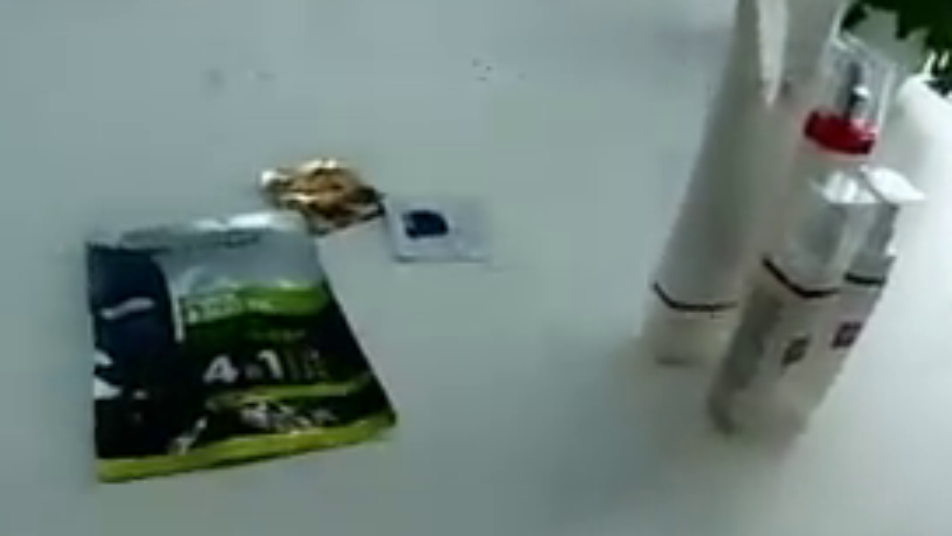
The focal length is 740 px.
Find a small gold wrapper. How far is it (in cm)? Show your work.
Location: (327, 190)
Edges: (275, 205), (371, 186)
Size in pixels = sqrt((371 - 275)**2 + (205 - 186)**2) = 98 px
Physical size ~ 5.9 cm
Depth = focal length * physical size / size in pixels = 740 * 5.9 / 98 = 44.6 cm
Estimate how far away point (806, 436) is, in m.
0.32
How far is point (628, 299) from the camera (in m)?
0.39
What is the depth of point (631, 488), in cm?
28.0
